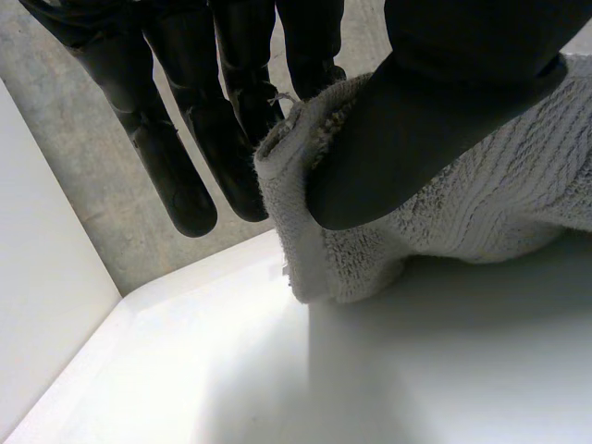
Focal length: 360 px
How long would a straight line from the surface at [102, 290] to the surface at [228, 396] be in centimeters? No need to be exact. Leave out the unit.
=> 41
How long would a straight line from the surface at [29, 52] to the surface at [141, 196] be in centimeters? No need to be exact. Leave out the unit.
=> 26
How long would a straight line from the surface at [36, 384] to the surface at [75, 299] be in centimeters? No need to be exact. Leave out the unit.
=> 14
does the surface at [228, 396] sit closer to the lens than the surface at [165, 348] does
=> Yes.
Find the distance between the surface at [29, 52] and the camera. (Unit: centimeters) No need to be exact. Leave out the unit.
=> 53
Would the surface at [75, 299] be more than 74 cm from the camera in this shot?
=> No.
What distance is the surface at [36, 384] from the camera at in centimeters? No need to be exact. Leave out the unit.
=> 36
